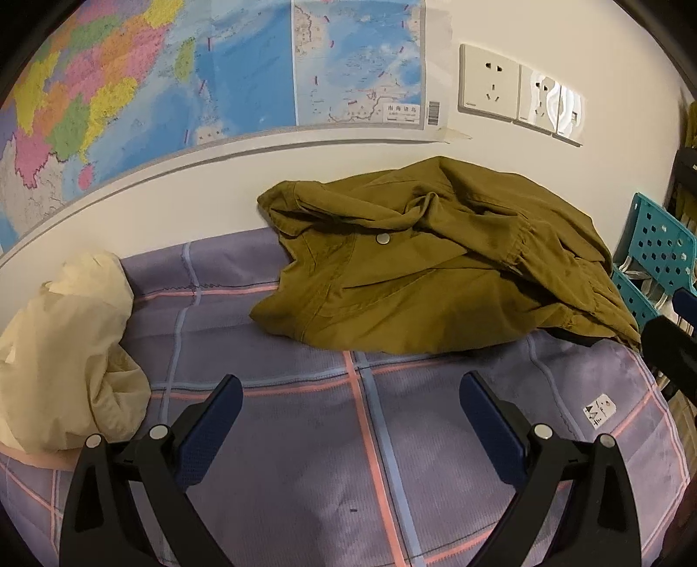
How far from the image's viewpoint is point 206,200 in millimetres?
254

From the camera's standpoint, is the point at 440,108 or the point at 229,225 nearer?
the point at 440,108

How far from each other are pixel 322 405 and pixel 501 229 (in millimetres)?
206

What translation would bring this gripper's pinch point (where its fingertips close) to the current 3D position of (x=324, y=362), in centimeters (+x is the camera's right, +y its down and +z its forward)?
(-2.0, 1.7, 8.2)

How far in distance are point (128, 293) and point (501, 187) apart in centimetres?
44.3

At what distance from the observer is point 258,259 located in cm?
29.4

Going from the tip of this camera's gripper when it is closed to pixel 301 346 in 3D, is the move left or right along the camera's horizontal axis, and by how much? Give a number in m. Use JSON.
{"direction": "left", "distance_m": 0.041}

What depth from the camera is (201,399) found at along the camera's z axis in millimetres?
182

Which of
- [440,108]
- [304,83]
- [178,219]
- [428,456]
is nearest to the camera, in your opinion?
[428,456]

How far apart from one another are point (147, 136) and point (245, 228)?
0.168 m

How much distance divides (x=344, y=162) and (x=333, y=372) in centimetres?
21.0

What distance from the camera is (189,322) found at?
242 mm

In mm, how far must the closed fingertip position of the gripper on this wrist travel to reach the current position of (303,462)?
84

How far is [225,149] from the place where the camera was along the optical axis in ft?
0.728

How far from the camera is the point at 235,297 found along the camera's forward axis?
27.9cm

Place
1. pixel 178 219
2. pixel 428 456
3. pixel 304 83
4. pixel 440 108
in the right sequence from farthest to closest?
pixel 178 219 → pixel 440 108 → pixel 304 83 → pixel 428 456

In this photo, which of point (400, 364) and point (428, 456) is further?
point (400, 364)

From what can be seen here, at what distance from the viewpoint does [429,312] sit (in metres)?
0.210

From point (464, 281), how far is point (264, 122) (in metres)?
0.242

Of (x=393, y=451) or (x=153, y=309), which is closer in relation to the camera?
(x=393, y=451)

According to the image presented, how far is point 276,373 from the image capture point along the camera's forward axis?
20.5 centimetres

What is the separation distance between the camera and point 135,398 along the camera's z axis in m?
0.154

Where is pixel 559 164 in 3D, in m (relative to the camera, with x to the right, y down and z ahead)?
(0.321, -0.207, 0.274)

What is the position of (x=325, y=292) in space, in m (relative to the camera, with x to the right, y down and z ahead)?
(-0.020, -0.006, 0.224)

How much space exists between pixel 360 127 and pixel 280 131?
0.082 m

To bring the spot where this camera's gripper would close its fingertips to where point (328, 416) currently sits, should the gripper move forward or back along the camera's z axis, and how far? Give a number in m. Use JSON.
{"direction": "forward", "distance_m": 0.049}

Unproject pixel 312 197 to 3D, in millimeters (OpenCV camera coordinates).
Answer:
(-34, -92, 227)
